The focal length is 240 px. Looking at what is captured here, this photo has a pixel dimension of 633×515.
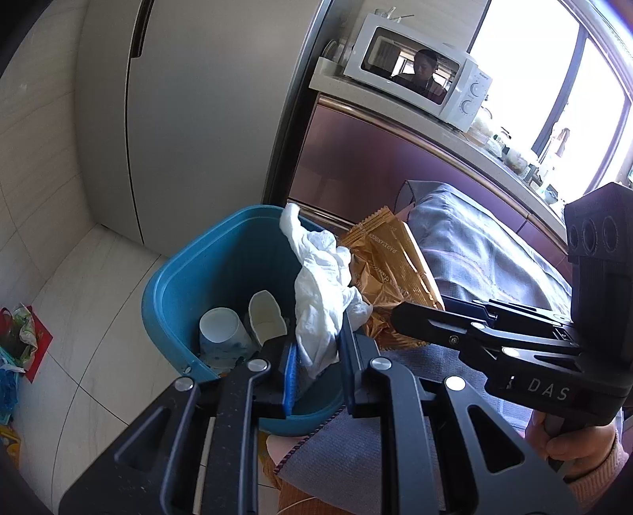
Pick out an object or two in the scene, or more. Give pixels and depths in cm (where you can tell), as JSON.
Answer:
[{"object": "crumpled white tissue", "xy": [323, 285], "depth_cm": 11.2}, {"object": "blue bin", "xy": [173, 277], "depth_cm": 19.0}, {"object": "grey fridge", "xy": [189, 119], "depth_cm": 47.7}, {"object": "white paper cup", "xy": [219, 327], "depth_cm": 26.8}, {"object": "tiled floor", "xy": [90, 317]}]

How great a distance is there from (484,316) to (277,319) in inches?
9.40

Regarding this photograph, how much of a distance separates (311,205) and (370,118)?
0.31m

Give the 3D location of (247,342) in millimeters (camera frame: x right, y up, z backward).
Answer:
(-88, -106, -277)

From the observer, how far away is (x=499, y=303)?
14.5 centimetres

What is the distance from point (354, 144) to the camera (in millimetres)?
561

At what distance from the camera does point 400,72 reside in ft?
1.83

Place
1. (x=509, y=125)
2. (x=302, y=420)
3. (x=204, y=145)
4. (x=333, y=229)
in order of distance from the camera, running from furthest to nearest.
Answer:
1. (x=509, y=125)
2. (x=333, y=229)
3. (x=204, y=145)
4. (x=302, y=420)

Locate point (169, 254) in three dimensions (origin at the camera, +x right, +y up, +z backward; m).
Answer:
(-0.604, 0.008, -0.849)

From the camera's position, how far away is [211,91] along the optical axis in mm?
426

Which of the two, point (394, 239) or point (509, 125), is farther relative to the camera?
point (509, 125)

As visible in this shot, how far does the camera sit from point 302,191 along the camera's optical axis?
2.244 feet

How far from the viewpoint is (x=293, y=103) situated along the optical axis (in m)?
0.48

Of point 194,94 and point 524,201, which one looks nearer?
point 194,94

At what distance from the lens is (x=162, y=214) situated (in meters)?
0.71

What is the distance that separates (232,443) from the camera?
4.3 cm

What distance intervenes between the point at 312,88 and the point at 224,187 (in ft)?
1.13

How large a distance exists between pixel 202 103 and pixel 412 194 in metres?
0.52
